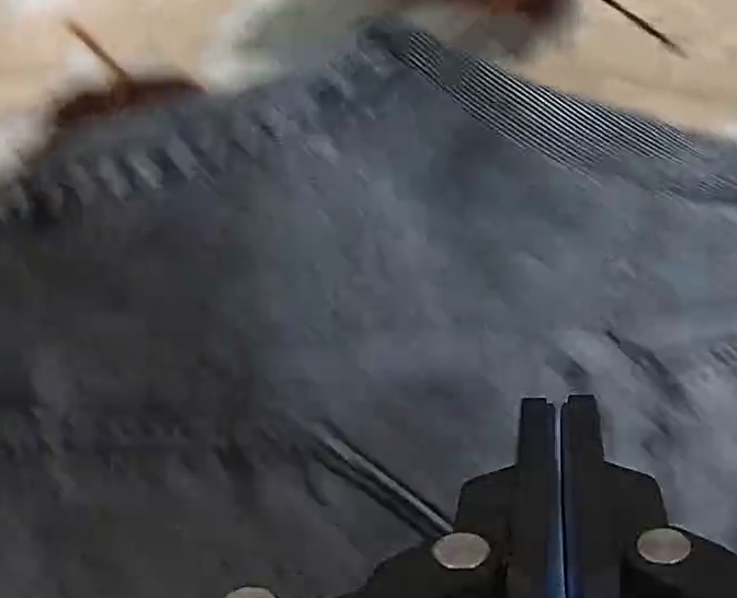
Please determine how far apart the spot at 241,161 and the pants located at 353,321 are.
4.7cm.
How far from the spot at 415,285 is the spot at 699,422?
7.7cm.
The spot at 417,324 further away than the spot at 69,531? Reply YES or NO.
YES.
